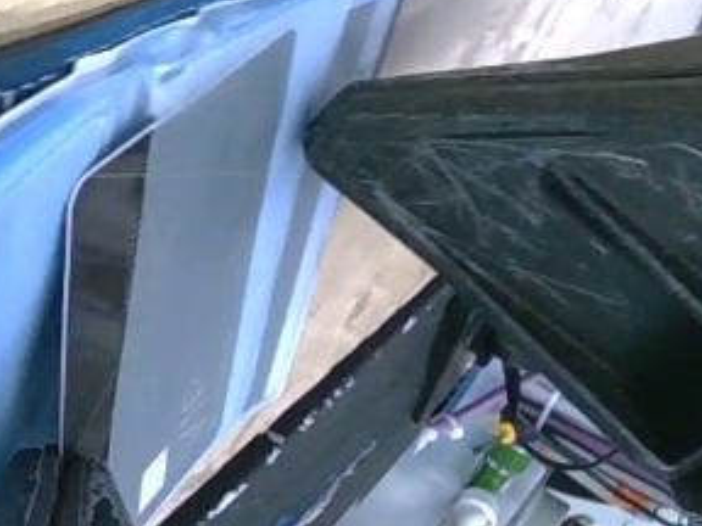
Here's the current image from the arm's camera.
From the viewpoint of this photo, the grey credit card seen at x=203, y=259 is 164mm away.
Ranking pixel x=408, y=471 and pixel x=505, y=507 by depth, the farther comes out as pixel x=505, y=507.
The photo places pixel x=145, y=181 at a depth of 133mm.
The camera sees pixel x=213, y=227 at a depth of 161mm.
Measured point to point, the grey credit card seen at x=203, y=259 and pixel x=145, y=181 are 32mm apart.
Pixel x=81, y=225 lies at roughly 122mm from the camera.
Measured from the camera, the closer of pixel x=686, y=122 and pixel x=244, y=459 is pixel x=686, y=122.
